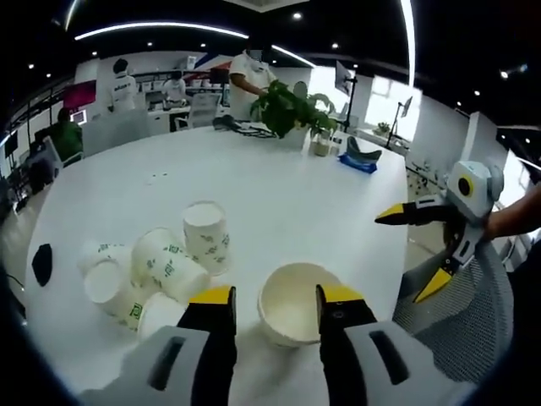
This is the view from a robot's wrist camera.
> What's the camera depth reading for pixel (394, 299)?
208 mm.
> What's the camera depth reading for pixel (193, 171)?
479 mm.
> What's the camera depth reading for pixel (210, 246)?
199 mm.
> What's the camera depth reading for pixel (368, 241)?
324 mm.
> What's the camera depth reading for pixel (167, 97)?
2837 mm.
> What's the camera depth reading for pixel (225, 148)?
690 mm.
> Please tell me the depth of pixel (364, 181) as seen from the camera.
601 mm.
> Quick check: how far is pixel (193, 171) from pixel (225, 148)?
250 mm.
